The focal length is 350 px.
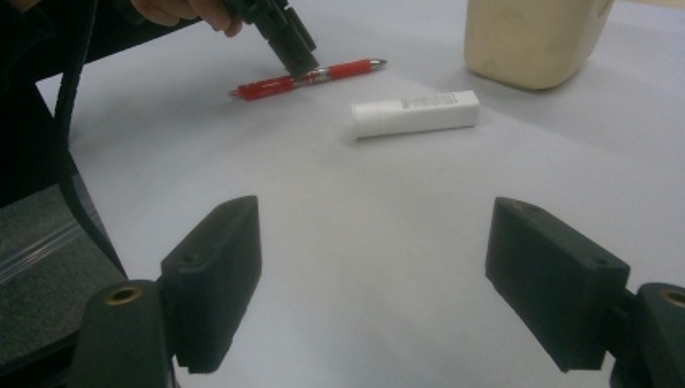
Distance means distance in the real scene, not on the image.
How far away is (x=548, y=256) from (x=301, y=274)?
0.135 meters

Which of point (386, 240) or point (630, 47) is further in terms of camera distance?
point (630, 47)

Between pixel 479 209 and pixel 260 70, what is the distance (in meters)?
0.261

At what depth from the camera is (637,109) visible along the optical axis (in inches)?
9.65

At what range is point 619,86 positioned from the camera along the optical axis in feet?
0.871

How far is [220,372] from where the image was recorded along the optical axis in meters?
0.159

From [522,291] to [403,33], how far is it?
35.2 cm

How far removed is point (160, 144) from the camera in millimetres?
290

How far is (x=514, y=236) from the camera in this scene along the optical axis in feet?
0.287

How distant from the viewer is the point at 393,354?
15.5 centimetres

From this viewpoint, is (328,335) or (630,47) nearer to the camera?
(328,335)

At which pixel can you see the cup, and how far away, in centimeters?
(535, 39), 24.0 centimeters

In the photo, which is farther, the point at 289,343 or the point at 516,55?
the point at 516,55

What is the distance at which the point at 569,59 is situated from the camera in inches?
9.69

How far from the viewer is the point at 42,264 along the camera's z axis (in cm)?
114.3

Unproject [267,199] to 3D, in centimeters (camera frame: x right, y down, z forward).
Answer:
(-4.9, 0.4, 23.1)

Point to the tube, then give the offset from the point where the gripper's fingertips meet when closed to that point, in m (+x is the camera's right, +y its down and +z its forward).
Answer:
(416, 113), offset (0.042, -0.062, 0.131)

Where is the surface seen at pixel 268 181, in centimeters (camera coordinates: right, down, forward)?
(-5.0, -0.8, 24.2)

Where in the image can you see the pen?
(312, 78)

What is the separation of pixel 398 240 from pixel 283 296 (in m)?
0.069
